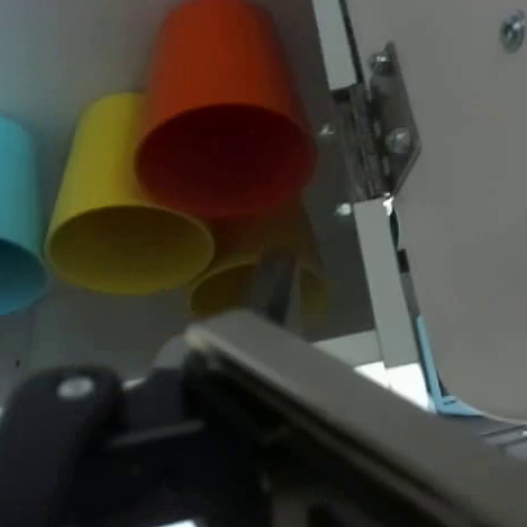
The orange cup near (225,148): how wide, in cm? 7 cm
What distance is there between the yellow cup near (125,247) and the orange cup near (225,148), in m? 0.07 m
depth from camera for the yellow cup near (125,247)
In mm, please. 416 mm
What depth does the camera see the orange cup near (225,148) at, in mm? 399 mm
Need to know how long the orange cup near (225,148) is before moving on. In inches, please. 4 in
